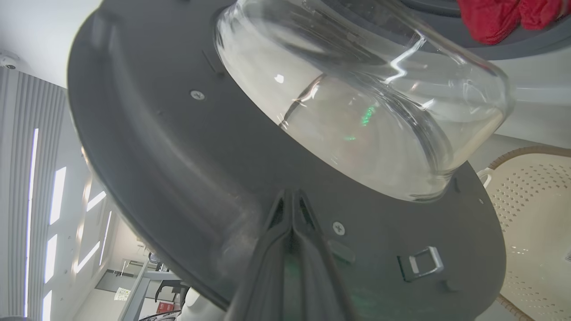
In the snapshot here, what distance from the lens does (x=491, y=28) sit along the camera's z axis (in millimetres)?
234

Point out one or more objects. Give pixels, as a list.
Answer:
- glass bowl (366, 102)
- metal latch (421, 263)

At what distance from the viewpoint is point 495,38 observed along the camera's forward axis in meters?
0.235

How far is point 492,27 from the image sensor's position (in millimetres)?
234

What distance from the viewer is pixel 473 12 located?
0.247 meters

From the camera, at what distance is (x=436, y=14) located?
0.299 m
